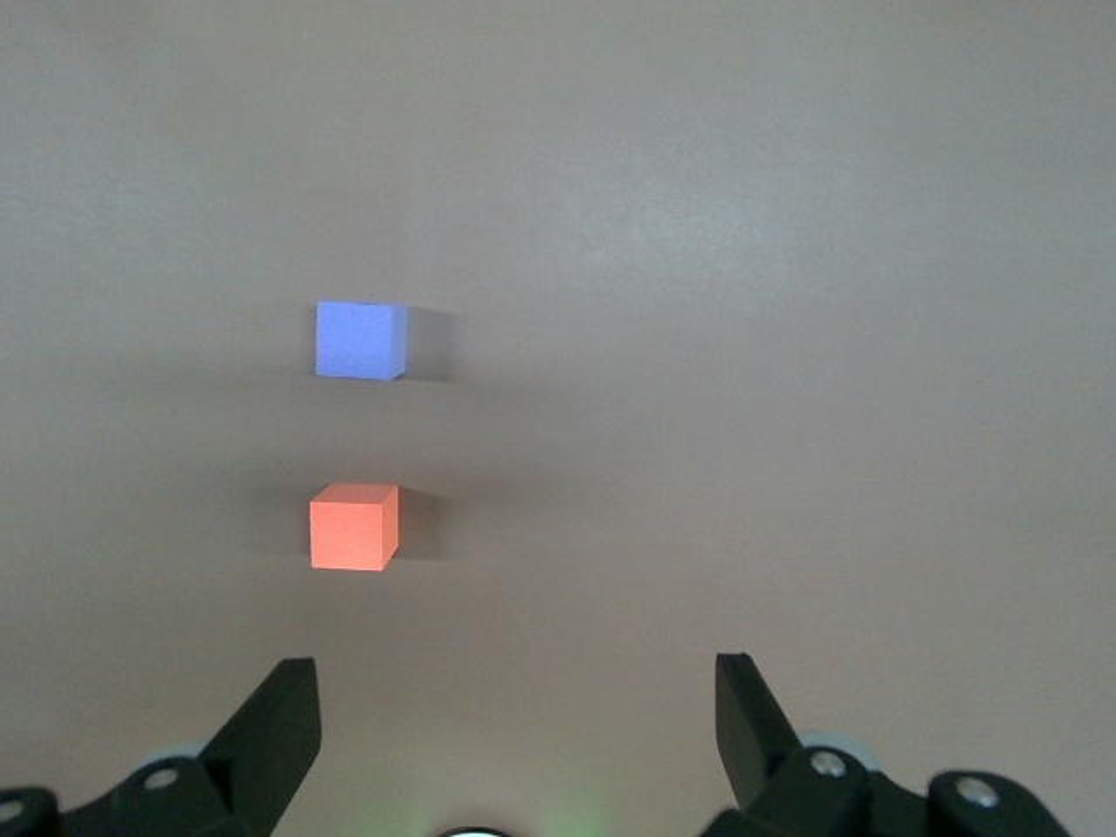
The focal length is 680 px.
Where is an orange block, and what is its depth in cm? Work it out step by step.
Pixel: (353, 529)
Opposite edges: (355, 483), (355, 571)
Size in pixels = 571 - 483 = 88 px
Real size: about 7.8 cm
Depth = focal length * real size / size in pixels = 680 * 7.8 / 88 = 60.3 cm
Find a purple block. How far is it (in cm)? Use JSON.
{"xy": [361, 340], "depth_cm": 54.4}
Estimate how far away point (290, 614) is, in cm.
65.6
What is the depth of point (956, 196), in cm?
57.5
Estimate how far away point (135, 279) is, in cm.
59.4
